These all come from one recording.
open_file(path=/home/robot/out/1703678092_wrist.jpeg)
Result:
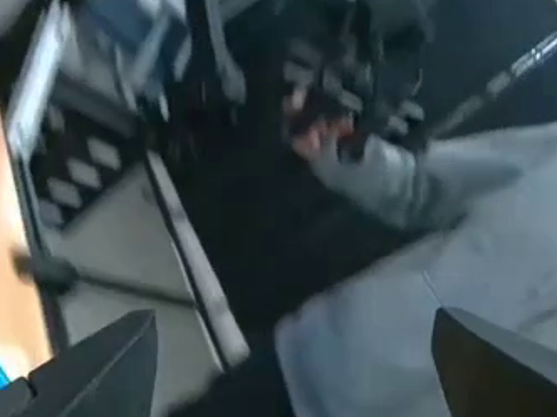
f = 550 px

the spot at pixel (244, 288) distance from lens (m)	2.2
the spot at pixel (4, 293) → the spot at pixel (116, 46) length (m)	1.6
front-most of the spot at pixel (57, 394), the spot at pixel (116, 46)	spot at pixel (57, 394)
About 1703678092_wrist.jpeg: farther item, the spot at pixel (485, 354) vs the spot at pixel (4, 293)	spot at pixel (4, 293)
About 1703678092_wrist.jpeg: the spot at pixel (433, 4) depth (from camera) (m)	2.1
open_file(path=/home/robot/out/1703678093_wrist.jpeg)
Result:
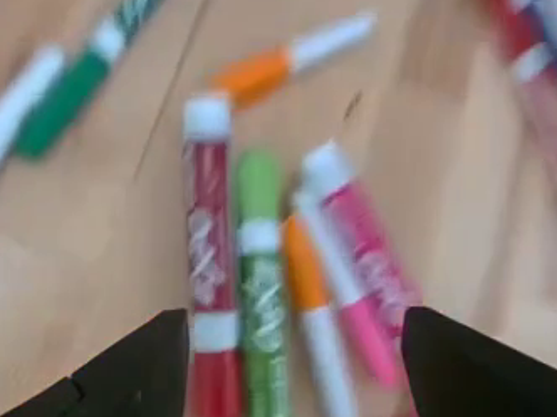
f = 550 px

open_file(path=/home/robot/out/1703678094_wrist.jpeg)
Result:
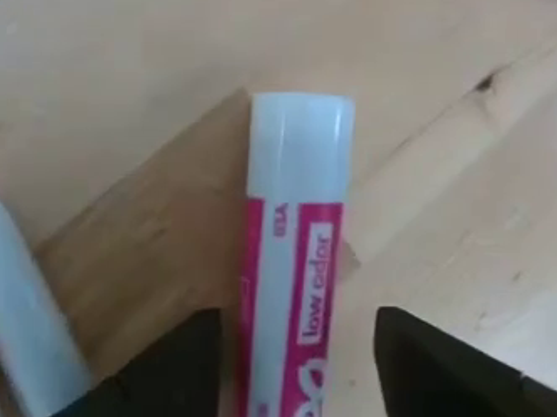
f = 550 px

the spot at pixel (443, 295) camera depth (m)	0.1
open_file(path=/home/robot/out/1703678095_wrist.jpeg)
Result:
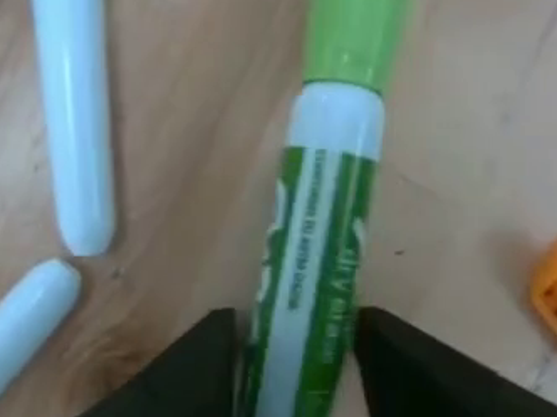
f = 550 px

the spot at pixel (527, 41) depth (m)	0.1
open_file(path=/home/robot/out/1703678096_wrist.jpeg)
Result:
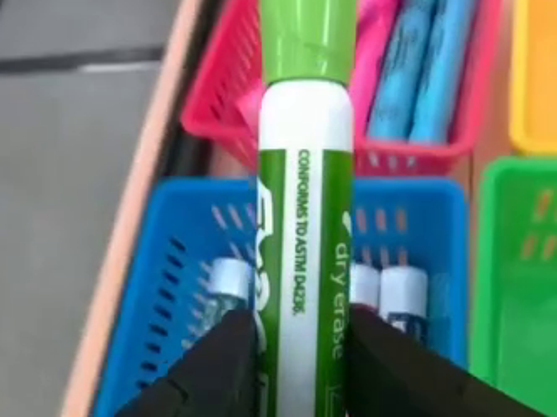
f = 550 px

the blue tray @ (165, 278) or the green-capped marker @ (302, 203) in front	green-capped marker
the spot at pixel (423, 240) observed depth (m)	0.2
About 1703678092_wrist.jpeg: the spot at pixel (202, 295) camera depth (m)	2.2
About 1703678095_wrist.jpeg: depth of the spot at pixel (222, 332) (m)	0.1
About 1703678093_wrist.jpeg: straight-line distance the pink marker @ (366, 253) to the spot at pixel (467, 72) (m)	0.1
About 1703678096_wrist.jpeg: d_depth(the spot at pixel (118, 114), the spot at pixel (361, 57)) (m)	1.2
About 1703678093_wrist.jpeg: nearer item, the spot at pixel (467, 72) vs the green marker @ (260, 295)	green marker @ (260, 295)
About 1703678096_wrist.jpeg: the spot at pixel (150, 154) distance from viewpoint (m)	0.3
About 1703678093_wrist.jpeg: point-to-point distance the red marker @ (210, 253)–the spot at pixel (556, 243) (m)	0.2
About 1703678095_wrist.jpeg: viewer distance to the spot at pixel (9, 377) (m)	0.1
